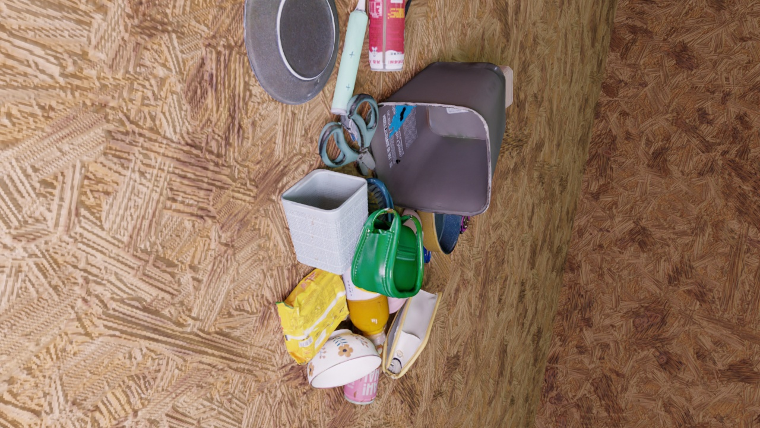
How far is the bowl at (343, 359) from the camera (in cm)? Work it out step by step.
Opposite edges: (306, 365), (380, 365)
Actual size ≈ 11.3 cm
Apparent size = 380 − 306 = 74 px
Focal length ≈ 540 px
Distance from the camera = focal length × actual size ÷ apparent size = 540 × 11.3 ÷ 74 = 82.5 cm
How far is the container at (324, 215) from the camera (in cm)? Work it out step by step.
Opposite edges: (325, 169), (325, 271)
Actual size ≈ 13.9 cm
Apparent size = 271 − 169 = 102 px
Distance from the camera = focal length × actual size ÷ apparent size = 540 × 13.9 ÷ 102 = 73.6 cm
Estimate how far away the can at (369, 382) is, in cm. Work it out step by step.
Opposite edges: (369, 335), (357, 404)
Actual size ≈ 12.0 cm
Apparent size = √((369 − 357)² + (404 − 335)²) = 70 px
Distance from the camera = focal length × actual size ÷ apparent size = 540 × 12.0 ÷ 70 = 92.6 cm
